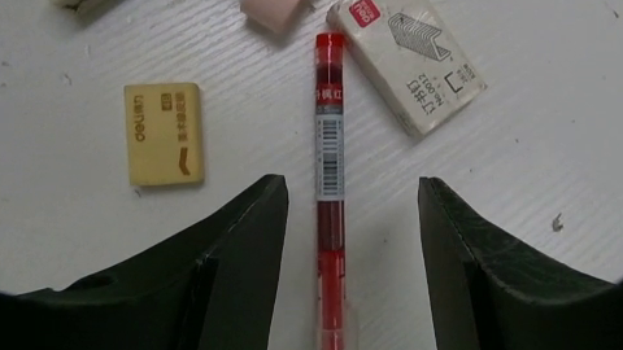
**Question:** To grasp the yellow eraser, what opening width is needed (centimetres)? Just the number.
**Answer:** 2.2

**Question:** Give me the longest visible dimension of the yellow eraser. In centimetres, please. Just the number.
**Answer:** 3.2

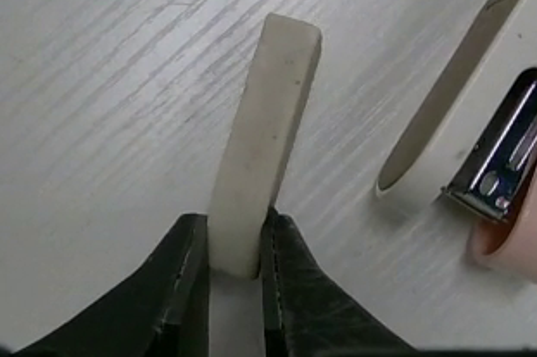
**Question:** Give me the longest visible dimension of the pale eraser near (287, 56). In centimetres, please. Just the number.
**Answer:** 5.7

